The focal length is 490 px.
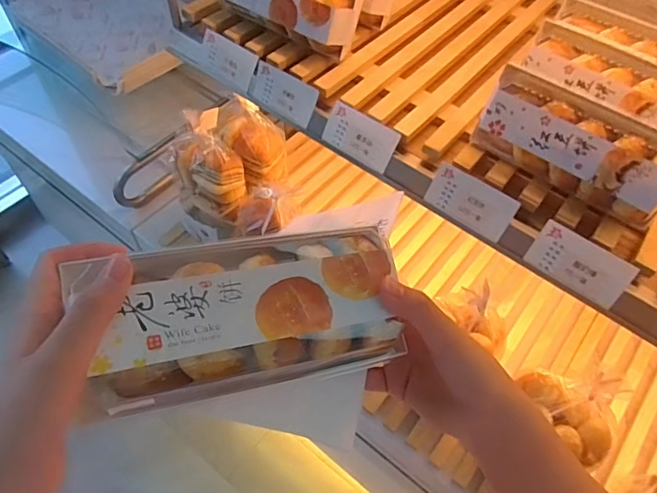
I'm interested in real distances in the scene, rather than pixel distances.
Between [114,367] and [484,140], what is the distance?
0.428 meters

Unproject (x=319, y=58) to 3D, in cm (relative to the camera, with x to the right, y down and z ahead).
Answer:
(-1.2, -23.4, 61.2)

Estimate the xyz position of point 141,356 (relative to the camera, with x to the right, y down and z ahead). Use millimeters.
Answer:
(-90, 53, 238)

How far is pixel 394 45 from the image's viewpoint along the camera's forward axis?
2.095 feet

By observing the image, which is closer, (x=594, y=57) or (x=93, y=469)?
(x=594, y=57)

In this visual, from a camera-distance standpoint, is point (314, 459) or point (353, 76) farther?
point (314, 459)

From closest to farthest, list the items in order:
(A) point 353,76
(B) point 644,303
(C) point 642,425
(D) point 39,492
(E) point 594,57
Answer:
(D) point 39,492, (B) point 644,303, (E) point 594,57, (A) point 353,76, (C) point 642,425

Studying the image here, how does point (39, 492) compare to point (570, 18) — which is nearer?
point (39, 492)

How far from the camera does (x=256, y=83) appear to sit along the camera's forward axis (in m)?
0.612

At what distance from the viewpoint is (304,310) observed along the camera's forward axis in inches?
10.57

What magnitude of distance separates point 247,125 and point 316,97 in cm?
22.9

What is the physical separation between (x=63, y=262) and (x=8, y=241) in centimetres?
165.9

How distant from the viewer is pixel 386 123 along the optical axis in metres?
0.554

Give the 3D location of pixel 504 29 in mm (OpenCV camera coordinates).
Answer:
(244, -300, 681)

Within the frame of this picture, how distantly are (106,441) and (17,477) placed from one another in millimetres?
1272

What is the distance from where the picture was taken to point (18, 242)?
5.449 feet

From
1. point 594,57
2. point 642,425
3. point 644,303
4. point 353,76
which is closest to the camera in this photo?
point 644,303

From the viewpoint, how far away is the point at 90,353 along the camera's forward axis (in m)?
0.228

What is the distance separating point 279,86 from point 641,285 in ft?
1.458

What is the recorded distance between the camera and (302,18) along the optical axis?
1.858 ft

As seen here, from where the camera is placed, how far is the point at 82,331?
8.88 inches

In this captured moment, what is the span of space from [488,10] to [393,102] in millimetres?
293

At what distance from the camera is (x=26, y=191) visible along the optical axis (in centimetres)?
156.6
